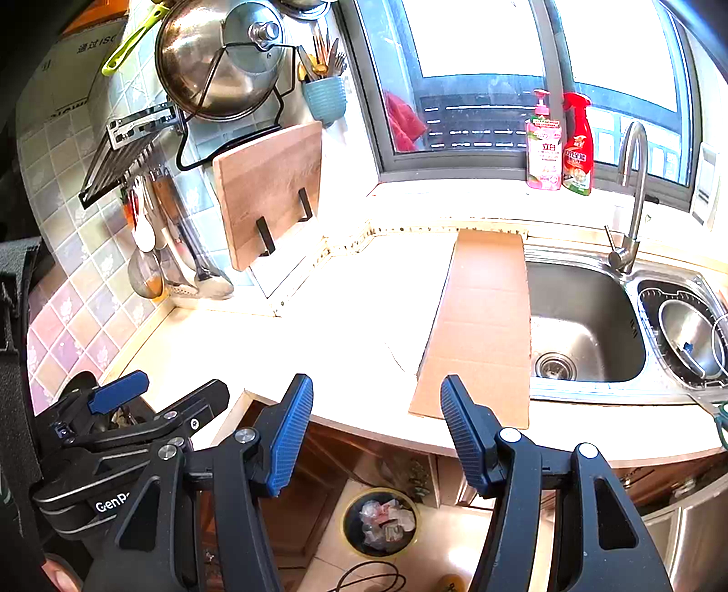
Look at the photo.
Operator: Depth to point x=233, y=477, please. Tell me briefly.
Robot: Around 7cm.
